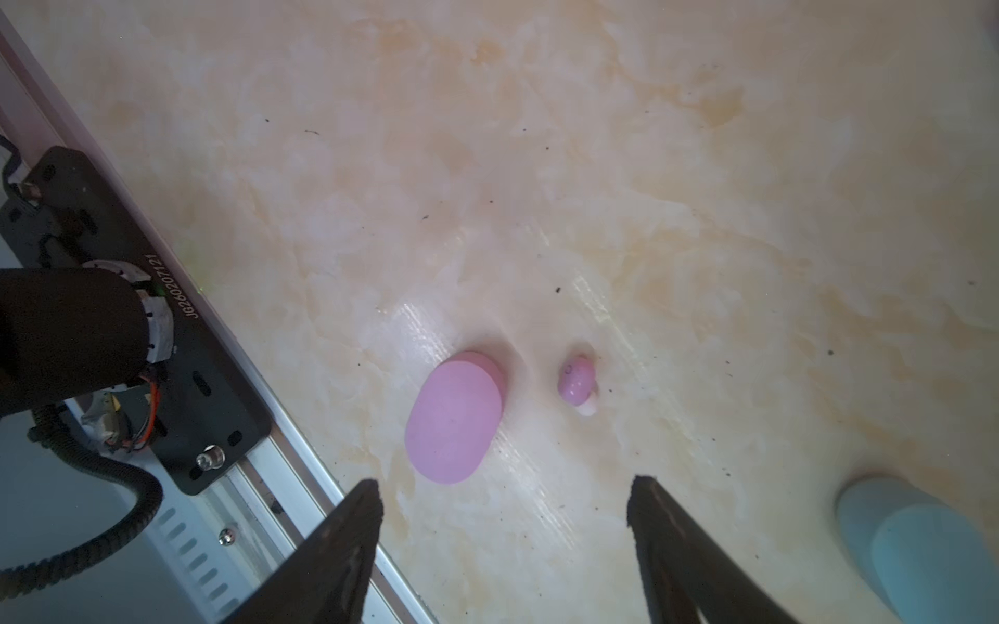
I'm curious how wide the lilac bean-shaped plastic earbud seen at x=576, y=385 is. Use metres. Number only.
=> 0.018
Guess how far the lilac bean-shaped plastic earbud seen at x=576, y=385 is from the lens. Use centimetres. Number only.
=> 16.8
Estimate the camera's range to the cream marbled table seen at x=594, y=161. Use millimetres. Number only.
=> 171
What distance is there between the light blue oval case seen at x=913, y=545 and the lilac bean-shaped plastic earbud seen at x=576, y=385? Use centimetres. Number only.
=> 14.7
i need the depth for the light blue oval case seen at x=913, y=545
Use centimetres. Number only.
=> 14.4
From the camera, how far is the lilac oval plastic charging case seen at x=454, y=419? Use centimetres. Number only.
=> 16.5
